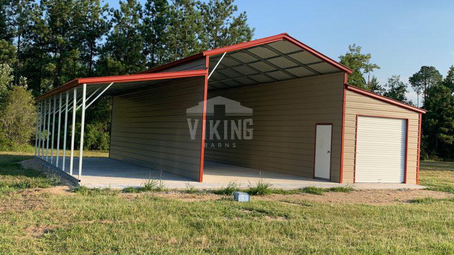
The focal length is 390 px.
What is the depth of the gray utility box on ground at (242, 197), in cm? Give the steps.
Edges: (233, 196), (250, 197)
Real span ≈ 31.6 cm
Apparent span = sqrt((250 - 233)^2 + (197 - 196)^2) = 17 px
Depth = focal length * real span / apparent span = 390 * 31.6 / 17 = 724.9 cm
